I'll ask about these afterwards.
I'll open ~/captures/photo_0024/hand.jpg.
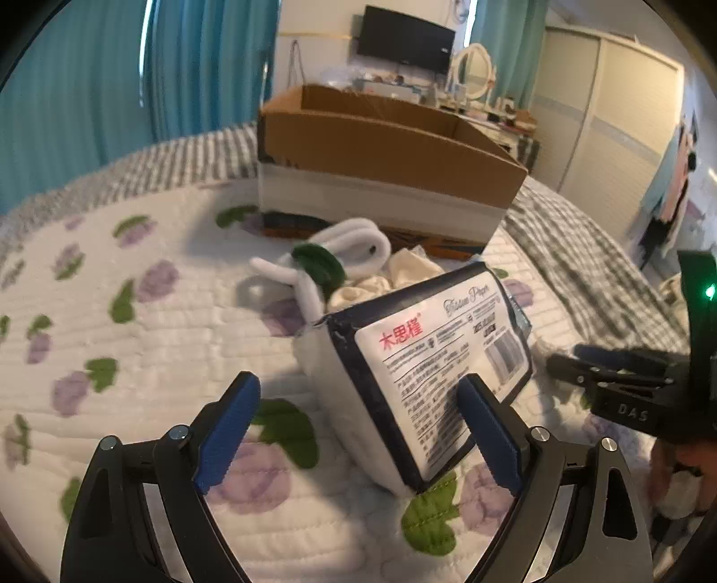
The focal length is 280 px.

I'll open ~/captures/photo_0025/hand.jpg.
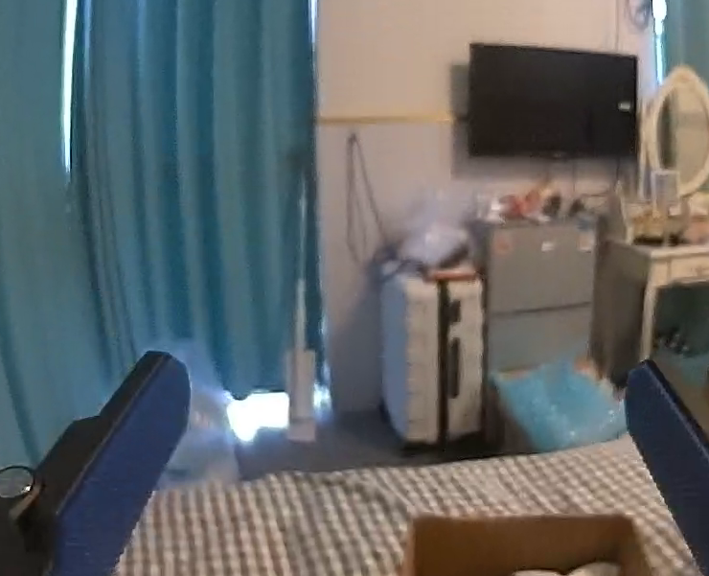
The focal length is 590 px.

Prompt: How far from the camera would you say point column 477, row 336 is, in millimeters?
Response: Point column 477, row 336 sits about 1891 mm away.

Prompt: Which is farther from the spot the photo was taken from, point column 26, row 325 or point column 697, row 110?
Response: That's point column 697, row 110.

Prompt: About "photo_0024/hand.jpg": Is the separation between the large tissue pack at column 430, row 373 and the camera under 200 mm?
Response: Yes

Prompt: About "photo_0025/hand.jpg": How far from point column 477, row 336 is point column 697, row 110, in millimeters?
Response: Around 1354 mm, point to point.

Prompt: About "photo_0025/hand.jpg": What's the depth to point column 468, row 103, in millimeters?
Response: Estimated at 2049 mm.

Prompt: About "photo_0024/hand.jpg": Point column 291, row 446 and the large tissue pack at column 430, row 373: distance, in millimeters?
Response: Looks like 74 mm.

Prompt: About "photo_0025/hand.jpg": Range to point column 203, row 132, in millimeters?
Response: 2104 mm or so.

